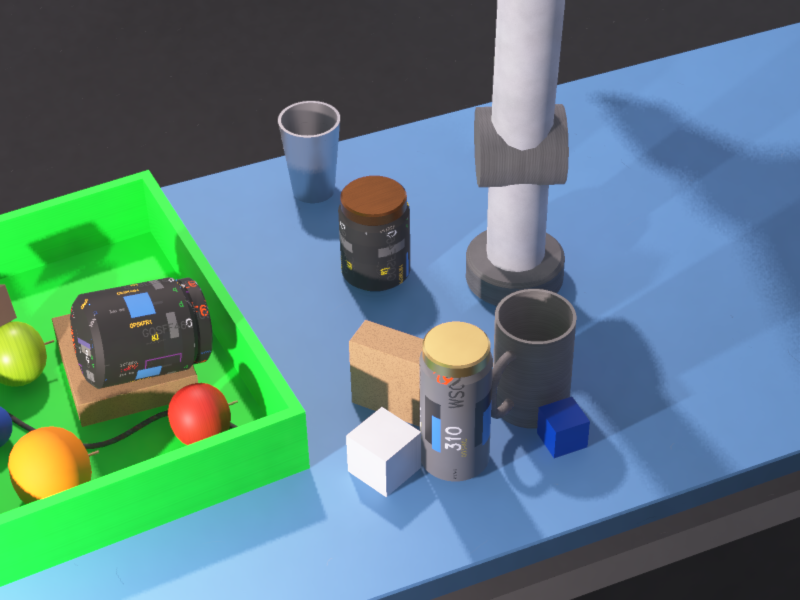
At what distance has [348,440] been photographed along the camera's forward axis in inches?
56.02

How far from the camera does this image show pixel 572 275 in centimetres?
165.1

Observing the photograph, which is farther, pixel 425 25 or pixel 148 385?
pixel 425 25

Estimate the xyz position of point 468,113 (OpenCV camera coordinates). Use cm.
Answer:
(8.1, -22.0, 186.9)

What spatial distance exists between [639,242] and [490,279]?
0.193 m

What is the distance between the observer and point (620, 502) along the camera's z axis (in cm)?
142.0

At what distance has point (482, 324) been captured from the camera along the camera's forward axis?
1.597m

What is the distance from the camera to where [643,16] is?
135.95 inches

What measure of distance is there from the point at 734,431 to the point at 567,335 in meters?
0.195

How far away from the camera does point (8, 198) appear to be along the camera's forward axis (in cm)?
300.9

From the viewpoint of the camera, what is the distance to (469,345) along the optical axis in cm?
136.0

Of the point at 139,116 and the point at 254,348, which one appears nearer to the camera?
the point at 254,348

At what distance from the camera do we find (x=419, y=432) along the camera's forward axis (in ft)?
4.668

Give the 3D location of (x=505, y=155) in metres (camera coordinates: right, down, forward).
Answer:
(0.100, -0.137, 1.496)

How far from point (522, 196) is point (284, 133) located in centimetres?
29.4

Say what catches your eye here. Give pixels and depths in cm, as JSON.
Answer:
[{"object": "jar", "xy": [140, 331], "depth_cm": 143.1}]

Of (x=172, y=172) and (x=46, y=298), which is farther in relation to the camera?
(x=172, y=172)

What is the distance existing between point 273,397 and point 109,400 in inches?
6.32
